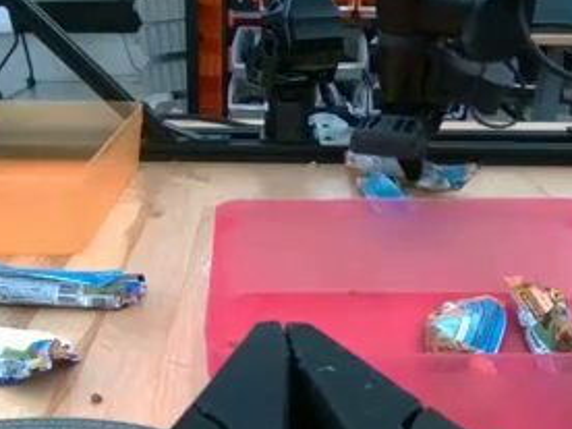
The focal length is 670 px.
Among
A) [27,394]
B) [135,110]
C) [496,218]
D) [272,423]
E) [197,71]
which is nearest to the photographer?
[272,423]

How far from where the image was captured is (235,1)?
2.507 meters

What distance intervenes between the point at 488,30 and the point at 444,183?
7.72 inches

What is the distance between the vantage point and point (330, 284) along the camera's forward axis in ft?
1.540

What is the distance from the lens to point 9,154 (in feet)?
2.368

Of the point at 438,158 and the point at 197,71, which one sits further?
the point at 197,71

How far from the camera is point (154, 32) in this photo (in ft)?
8.963

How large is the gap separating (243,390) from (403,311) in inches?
15.20

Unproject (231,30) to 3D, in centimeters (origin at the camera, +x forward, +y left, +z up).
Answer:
(253.5, 21.5, 69.5)

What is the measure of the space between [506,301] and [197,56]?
2323 mm

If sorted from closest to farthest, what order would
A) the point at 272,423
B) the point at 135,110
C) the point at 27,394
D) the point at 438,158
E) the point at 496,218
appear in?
the point at 272,423 → the point at 27,394 → the point at 496,218 → the point at 135,110 → the point at 438,158

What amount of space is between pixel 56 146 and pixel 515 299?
1.665ft

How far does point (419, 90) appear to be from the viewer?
1.896 ft

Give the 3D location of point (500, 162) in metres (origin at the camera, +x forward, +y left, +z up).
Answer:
(0.745, -0.227, 0.055)

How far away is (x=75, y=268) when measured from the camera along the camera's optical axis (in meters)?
0.492

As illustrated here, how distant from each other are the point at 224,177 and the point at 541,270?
0.335m

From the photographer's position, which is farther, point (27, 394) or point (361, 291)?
point (361, 291)

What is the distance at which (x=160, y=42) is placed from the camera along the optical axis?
275.0cm

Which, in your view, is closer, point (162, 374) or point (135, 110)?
point (162, 374)

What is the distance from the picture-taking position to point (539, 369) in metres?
0.292

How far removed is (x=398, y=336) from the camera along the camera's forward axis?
425 millimetres

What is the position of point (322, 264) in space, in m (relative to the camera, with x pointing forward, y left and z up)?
(0.464, -0.023, -0.034)

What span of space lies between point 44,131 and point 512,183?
1.626 ft
